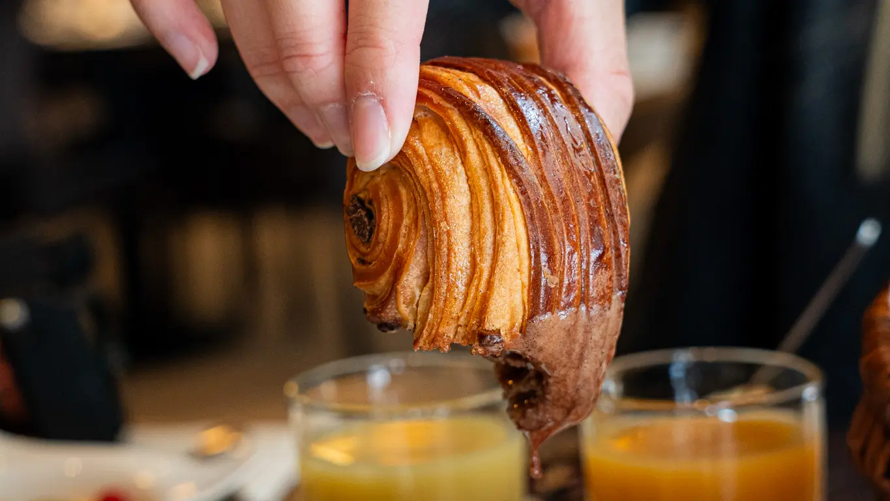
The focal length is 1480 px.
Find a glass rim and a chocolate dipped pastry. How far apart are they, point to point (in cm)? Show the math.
Glass rim: at (392, 409), depth ≈ 41.6 cm
Chocolate dipped pastry: at (500, 232), depth ≈ 29.9 cm
Offset in the image plane ≈ 5.5 cm
Depth offset = 41.6 − 29.9 = 11.7 cm
Straight-line distance = √(offset in the image plane² + depth offset²) = √(5.5² + 11.7²) = 12.9 cm
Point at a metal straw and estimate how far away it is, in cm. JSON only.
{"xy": [825, 293], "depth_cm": 47.1}
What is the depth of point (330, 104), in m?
0.307
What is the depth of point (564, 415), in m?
0.319
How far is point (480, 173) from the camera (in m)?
0.301
